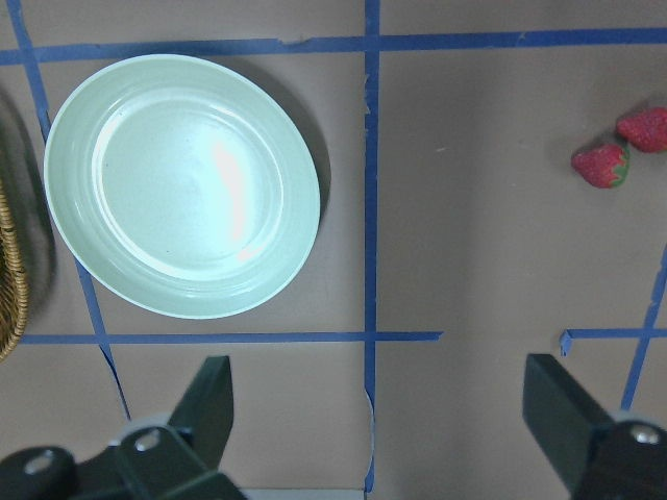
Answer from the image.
The range from the camera to the spot at (558, 97) is 0.339 meters.
The nearer to the camera, of the spot at (208, 257) and the spot at (275, 67), is the spot at (275, 67).
Of the pair the spot at (494, 452) and the spot at (444, 94), the one farther out is the spot at (494, 452).
Between the spot at (285, 286) and the spot at (444, 94), the distance is 0.182 meters.
The camera sees the spot at (285, 286) at a depth of 0.374 meters.
Along the camera's viewing axis, the spot at (51, 202) is 0.349 meters out.
The actual distance between the spot at (494, 452) and the spot at (275, 67) is close to 0.408 meters.
